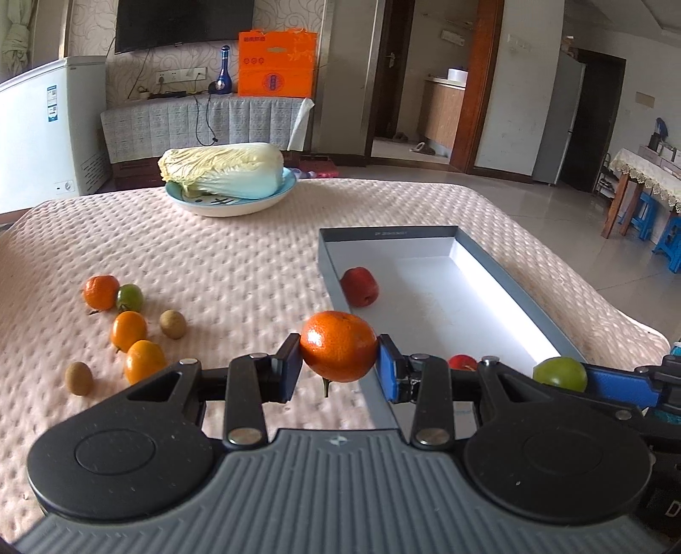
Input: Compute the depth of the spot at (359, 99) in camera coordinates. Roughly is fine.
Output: 195 centimeters
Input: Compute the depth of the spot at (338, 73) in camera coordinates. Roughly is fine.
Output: 181 centimeters
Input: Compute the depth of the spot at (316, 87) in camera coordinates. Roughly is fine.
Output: 183 centimeters
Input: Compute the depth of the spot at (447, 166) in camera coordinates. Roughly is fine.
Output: 261 centimeters
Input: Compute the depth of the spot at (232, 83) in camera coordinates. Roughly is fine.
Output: 162 centimeters
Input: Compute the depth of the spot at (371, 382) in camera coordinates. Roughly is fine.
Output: 19 centimeters
